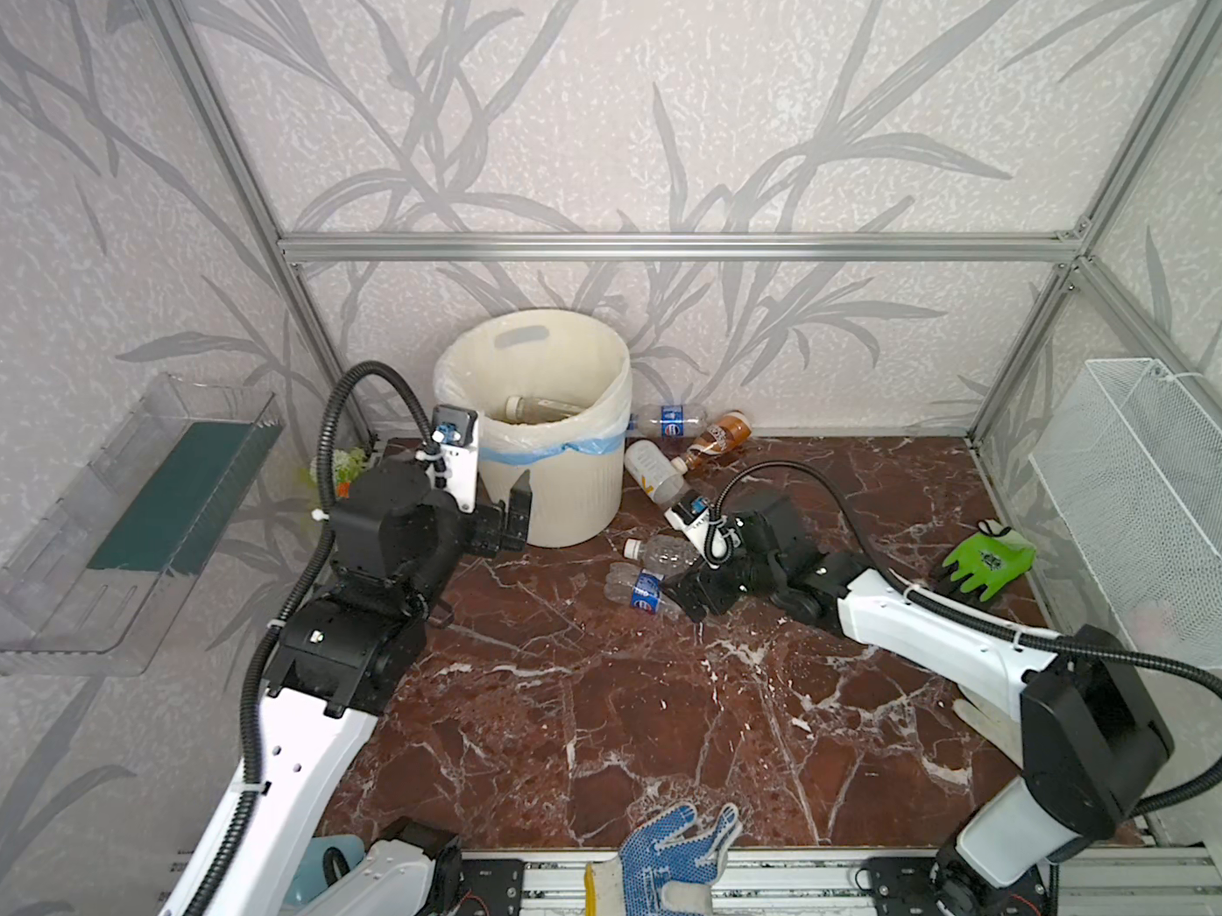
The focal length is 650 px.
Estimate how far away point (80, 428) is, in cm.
65.6
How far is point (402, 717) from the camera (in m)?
0.895
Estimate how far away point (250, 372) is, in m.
0.941
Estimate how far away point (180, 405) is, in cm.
79.4
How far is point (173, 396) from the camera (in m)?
0.782
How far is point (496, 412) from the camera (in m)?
1.075
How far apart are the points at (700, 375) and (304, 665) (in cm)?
88.7
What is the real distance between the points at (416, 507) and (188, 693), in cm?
58.7
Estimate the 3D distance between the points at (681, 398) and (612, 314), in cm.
22.4
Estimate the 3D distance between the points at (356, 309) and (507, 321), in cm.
28.3
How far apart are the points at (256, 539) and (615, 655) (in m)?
0.556
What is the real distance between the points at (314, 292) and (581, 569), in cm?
62.0
